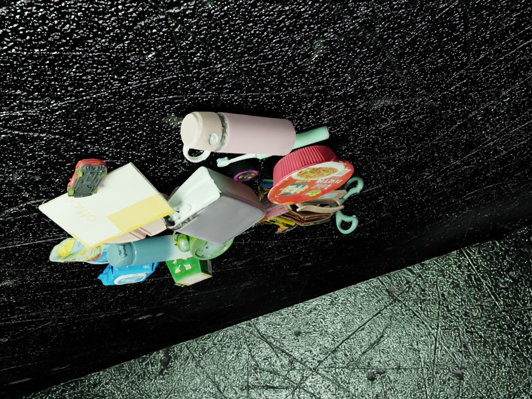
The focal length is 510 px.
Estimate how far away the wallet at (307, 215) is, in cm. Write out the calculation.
Edge pixels: (282, 214), (331, 216)
Real size across the view ≈ 12.7 cm
Apparent size = sqrt((331 - 282)^2 + (216 - 214)^2) = 49 px
Distance = focal length * real size / apparent size = 510 * 12.7 / 49 = 132.2 cm
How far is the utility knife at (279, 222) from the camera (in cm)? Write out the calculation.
Edge pixels: (268, 218), (296, 225)
Real size across the view ≈ 8.1 cm
Apparent size = sqrt((296 - 268)^2 + (225 - 218)^2) = 29 px
Distance = focal length * real size / apparent size = 510 * 8.1 / 29 = 142.4 cm
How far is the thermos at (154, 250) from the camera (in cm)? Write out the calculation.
Edge pixels: (109, 263), (189, 252)
Real size across the view ≈ 19.6 cm
Apparent size = sqrt((189 - 109)^2 + (263 - 252)^2) = 81 px
Distance = focal length * real size / apparent size = 510 * 19.6 / 81 = 123.4 cm
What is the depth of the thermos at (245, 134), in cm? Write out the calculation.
Edge pixels: (180, 135), (295, 135)
Real size across the view ≈ 19.4 cm
Apparent size = 295 - 180 = 115 px
Distance = focal length * real size / apparent size = 510 * 19.4 / 115 = 86.0 cm
